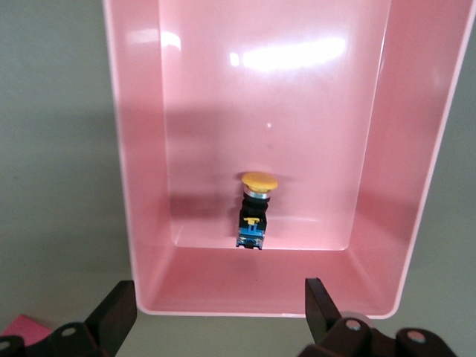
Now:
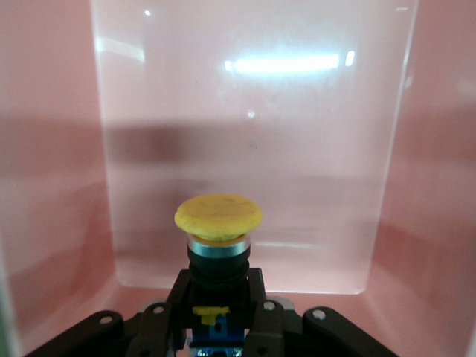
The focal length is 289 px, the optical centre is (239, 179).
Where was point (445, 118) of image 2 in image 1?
[396, 130]
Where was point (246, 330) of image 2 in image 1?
moved
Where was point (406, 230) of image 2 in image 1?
[374, 203]
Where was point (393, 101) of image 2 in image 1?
[367, 114]
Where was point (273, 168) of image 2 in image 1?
[283, 161]
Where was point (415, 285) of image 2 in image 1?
[378, 239]
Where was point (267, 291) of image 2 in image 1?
[278, 248]
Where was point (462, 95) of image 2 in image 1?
[406, 116]
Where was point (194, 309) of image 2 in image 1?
moved
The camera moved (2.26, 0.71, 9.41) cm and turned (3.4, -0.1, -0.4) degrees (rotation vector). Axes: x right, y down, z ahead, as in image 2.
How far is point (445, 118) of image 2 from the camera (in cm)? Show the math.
Same point in image 1: (396, 130)
Lens distortion: small
Without the rotation = (396, 130) rotated by (-3.4, 0.1, 0.4) degrees = (396, 149)
Parallax in x = 396 − 445 = -49 px
Pixels from centre = 396 − 239 = 157 px
Depth = (focal length × move right − pixels from centre × move ahead) ÷ parallax = (289 × 2.26 − 157 × 9.41) ÷ (-49) = (653.14 − 1477.37) ÷ (-49) = -824.23 ÷ (-49) = 16.8 cm
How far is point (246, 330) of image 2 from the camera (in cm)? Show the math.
Same point in image 1: it moved, so can't triangulate
Estimated depth ≈ 12.4 cm
